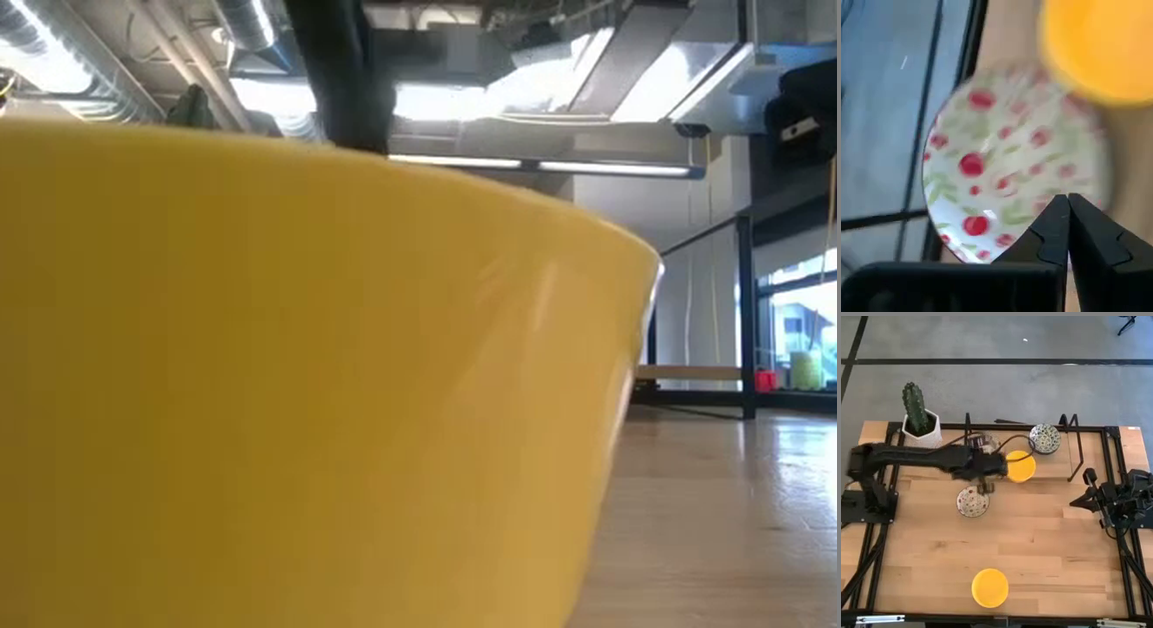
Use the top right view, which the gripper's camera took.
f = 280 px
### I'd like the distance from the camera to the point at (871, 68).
Looks like 2031 mm.

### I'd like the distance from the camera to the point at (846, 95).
Looks like 2223 mm.

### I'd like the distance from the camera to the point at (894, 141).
Looks like 1834 mm.

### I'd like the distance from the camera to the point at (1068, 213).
Looks like 83 mm.

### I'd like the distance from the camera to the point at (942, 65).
Looks like 1614 mm.

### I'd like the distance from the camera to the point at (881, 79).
Looks like 1959 mm.

